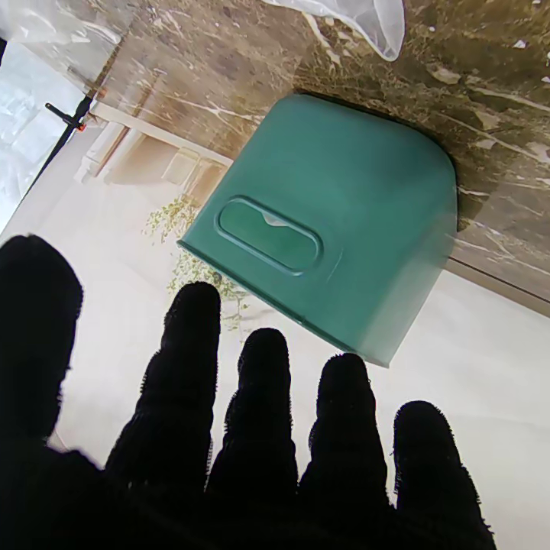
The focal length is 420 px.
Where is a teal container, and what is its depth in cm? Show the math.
Position in the image: (325, 224)
Endpoints: (278, 310), (398, 124)
Apparent size = sqrt((398 - 278)**2 + (310 - 124)**2) = 221 px
Actual size ~ 14.4 cm
Distance = focal length * actual size / apparent size = 420 * 14.4 / 221 = 27.4 cm
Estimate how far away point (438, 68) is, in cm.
20.9
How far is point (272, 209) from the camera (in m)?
0.280
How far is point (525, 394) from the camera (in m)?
0.493
